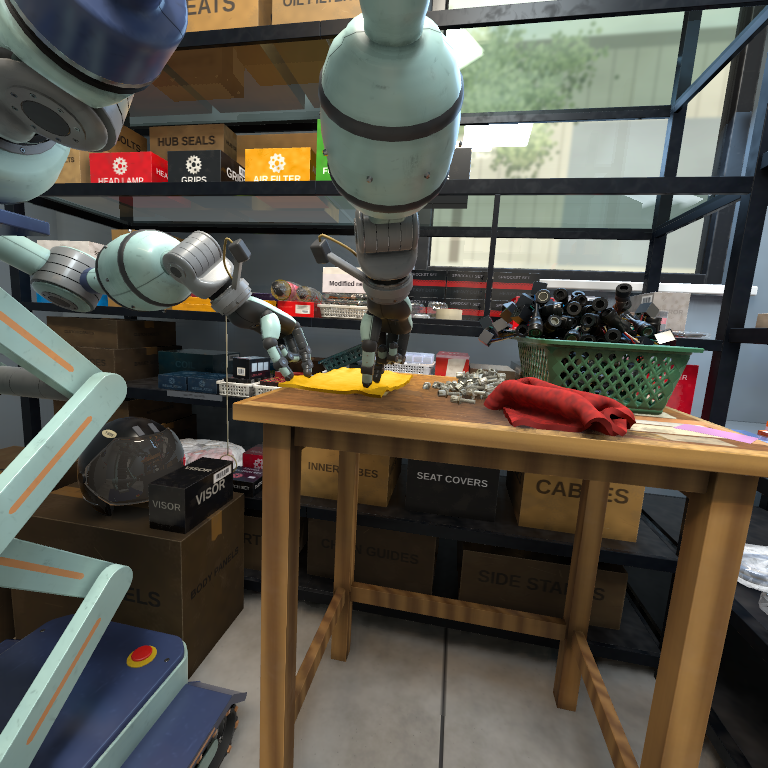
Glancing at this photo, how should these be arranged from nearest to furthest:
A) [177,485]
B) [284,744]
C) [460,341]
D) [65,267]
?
[284,744]
[65,267]
[177,485]
[460,341]

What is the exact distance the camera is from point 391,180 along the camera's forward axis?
1.061ft

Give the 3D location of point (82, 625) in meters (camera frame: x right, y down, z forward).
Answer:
(-0.425, 0.340, 0.545)

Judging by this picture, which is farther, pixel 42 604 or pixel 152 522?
pixel 42 604

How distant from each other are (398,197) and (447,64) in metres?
0.097

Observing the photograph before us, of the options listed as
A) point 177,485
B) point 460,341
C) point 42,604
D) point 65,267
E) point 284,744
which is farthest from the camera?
point 460,341

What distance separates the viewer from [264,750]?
0.585 metres

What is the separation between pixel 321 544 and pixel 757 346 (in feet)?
4.910

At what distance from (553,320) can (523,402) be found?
239 millimetres

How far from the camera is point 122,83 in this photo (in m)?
0.322

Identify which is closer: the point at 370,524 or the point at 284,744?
the point at 284,744

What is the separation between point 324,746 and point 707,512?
2.677 ft

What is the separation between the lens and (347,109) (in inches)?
11.31

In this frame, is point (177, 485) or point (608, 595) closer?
point (177, 485)

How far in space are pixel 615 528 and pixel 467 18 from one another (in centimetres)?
121.2

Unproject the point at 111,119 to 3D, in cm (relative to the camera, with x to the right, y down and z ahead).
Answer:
(-25.6, -24.9, 36.4)

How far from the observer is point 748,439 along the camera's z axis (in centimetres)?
44.4

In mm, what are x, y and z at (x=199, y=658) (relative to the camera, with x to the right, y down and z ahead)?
(-439, 653, 920)

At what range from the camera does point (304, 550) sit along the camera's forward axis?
1.275m

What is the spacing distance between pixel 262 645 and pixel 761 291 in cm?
164.6

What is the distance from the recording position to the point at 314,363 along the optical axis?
125.3 cm

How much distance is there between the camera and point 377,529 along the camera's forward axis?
108.8 centimetres

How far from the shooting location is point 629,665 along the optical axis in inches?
39.14
